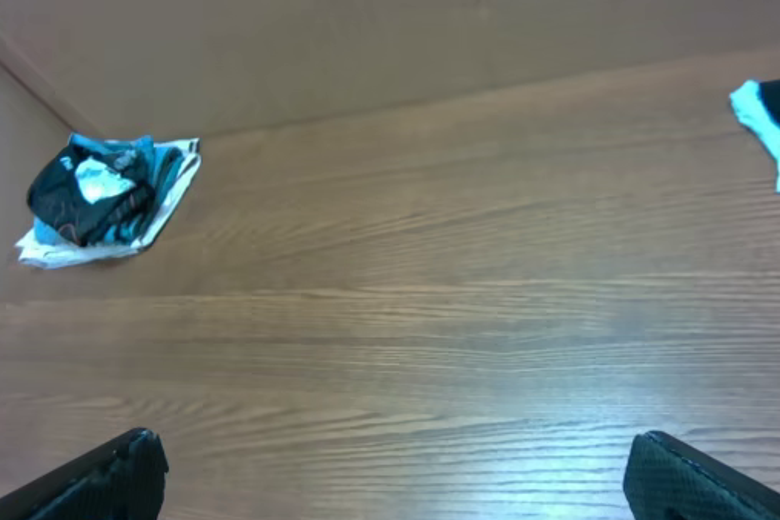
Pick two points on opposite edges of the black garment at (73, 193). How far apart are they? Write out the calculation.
Physical size ≈ 21.1 cm
Endpoints: (32, 183), (149, 214)
Size in the image = √((149 − 32)² + (214 − 183)²) = 121 px
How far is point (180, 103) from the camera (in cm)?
92.7
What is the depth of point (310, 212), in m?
0.76
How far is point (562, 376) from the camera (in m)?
0.50
